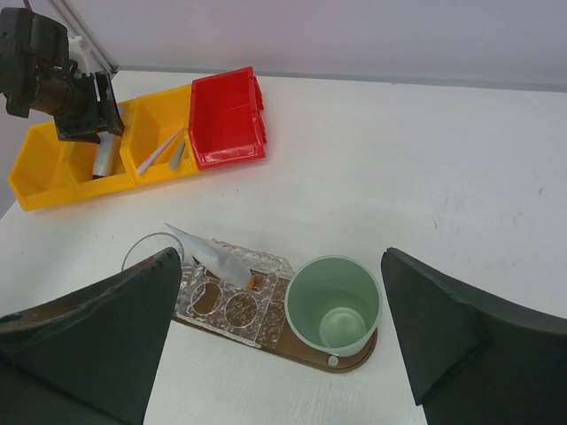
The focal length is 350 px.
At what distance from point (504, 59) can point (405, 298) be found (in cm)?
63.2

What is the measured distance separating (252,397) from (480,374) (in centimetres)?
40.3

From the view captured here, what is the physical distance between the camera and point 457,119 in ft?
1.874

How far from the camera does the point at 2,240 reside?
0.658 metres

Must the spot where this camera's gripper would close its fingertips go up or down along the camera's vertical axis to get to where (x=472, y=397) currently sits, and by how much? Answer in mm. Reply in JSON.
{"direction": "down", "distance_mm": 25}

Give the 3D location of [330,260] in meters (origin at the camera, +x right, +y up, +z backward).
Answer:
(0.044, -0.044, -0.330)

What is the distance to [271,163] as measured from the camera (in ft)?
2.006

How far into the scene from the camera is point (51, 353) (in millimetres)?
67

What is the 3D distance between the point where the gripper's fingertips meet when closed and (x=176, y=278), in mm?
45

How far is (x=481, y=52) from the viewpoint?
1.901 feet

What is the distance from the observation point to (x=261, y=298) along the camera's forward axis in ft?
1.225

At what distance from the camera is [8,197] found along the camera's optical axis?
2.494 feet

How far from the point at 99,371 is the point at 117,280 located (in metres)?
0.027

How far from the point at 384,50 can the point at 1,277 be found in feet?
2.657

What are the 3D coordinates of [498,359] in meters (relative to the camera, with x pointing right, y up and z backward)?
(0.044, -0.030, -0.070)

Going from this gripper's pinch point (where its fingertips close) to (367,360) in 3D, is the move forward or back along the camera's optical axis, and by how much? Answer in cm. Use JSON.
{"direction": "forward", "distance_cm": 25.4}

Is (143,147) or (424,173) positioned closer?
(424,173)

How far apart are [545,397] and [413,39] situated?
662 millimetres

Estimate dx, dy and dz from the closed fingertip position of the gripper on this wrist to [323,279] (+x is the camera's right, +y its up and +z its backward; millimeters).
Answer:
(42, -50, -210)

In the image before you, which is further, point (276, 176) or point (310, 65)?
point (310, 65)

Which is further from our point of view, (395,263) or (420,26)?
(420,26)

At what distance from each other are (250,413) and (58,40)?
1.826ft

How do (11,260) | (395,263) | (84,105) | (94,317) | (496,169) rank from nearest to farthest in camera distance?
(94,317) < (395,263) < (496,169) < (84,105) < (11,260)

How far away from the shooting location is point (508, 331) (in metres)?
0.067

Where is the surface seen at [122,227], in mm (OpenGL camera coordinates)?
(-288, -23, -609)

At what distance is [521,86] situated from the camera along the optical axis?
596 millimetres

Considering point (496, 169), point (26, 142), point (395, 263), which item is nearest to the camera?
point (395, 263)
